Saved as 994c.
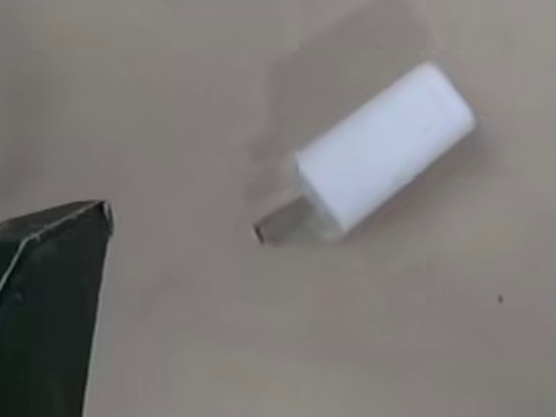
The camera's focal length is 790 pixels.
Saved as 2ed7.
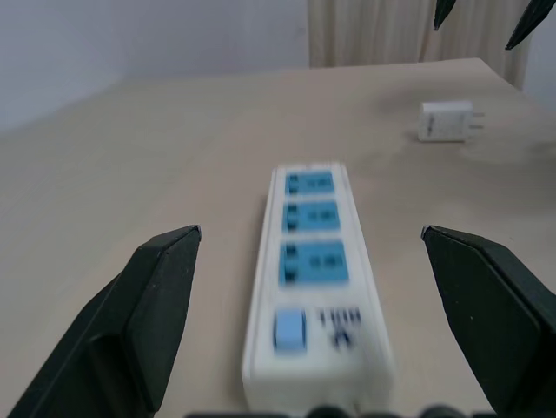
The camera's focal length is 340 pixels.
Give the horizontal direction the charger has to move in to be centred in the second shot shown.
Left
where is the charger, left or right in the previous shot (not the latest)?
Right
